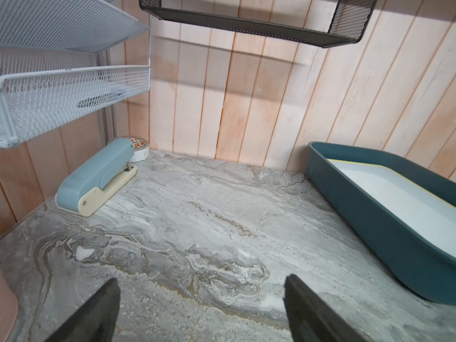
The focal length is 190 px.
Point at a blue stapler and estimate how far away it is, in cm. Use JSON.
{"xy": [97, 177], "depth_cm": 28.5}
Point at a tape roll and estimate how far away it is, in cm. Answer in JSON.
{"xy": [140, 148], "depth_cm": 43.8}
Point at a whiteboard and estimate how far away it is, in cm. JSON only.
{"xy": [413, 207], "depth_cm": 36.3}
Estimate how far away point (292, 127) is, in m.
0.473
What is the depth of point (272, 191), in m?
0.396
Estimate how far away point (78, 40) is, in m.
0.289
